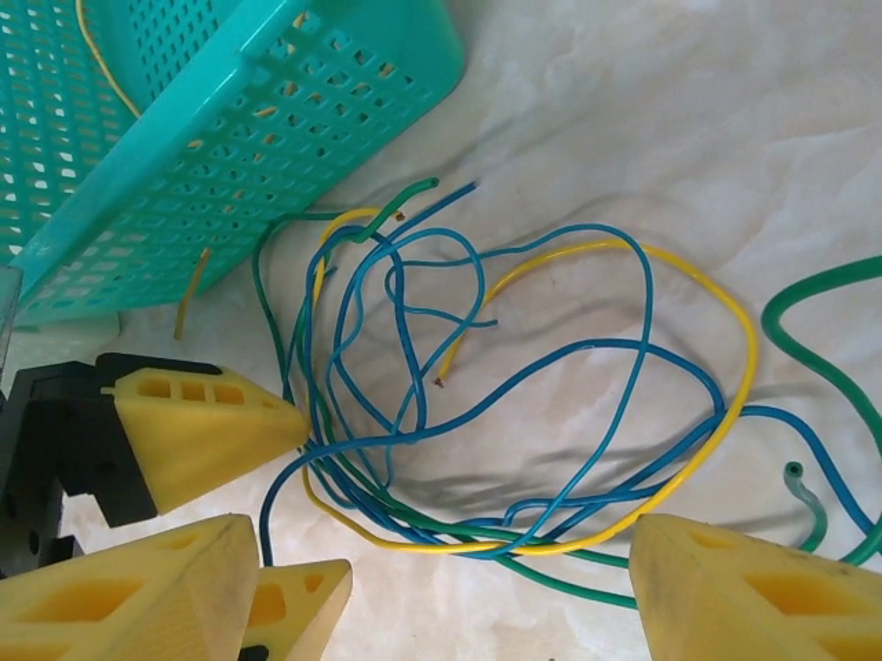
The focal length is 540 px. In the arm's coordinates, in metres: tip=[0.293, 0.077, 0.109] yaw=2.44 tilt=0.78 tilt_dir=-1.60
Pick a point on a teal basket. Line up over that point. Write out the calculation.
Teal basket: pixel (270, 97)
Where the gripper would land: (602, 477)
Error right in the image ≈ -0.069 m
Error up in the image ≈ 0.114 m
Image right, in the arm's axes = (cos(yaw), sin(yaw)) = (cos(2.44), sin(2.44)) = (-0.764, 0.645)
Image up, in the arm's axes = (-sin(yaw), cos(yaw)) = (-0.645, -0.764)
Move = error right × image right + error up × image up = -0.069 × (-0.764, 0.645) + 0.114 × (-0.645, -0.764) = (-0.021, -0.132) m
Goal = tip + move = (0.293, 0.077) + (-0.021, -0.132) = (0.272, -0.055) m
Distance to move = √((-0.021)² + (-0.132)²) = 0.134 m
Lined up to begin with (within 0.02 m)? 0.134 ≥ 0.02, so no
